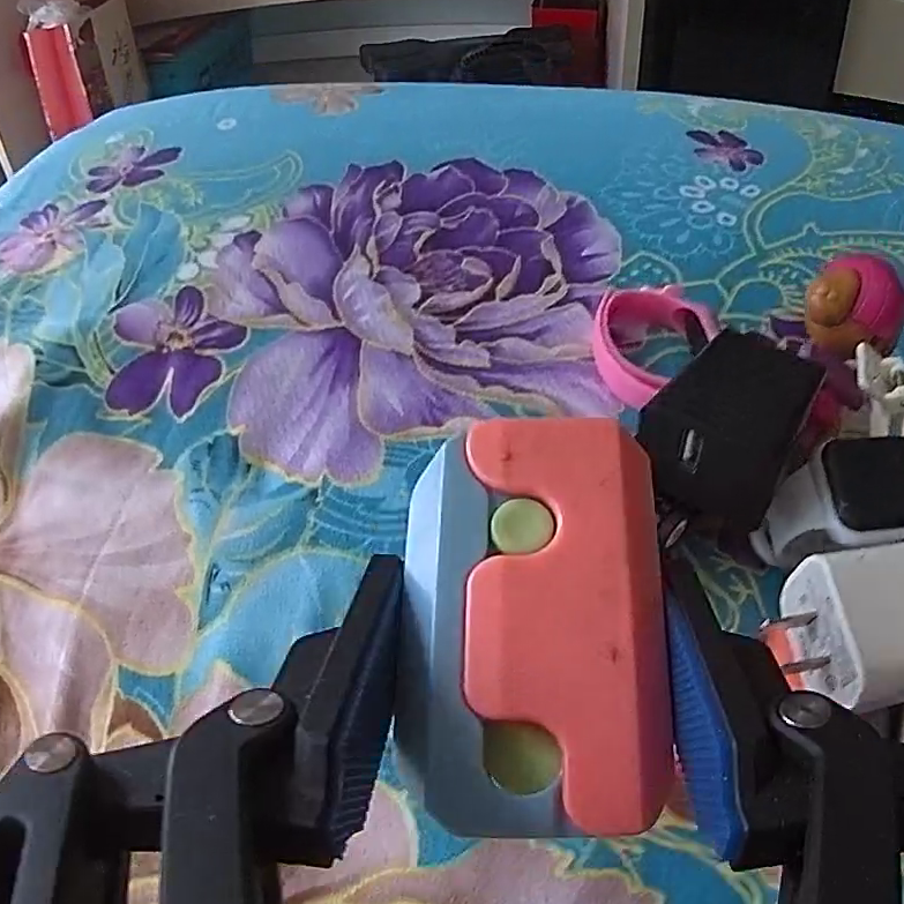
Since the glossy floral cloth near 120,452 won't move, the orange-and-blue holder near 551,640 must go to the left in the image to meet it.
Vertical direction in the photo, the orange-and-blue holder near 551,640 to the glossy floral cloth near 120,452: up.
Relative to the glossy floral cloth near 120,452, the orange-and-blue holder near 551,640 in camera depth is closer.
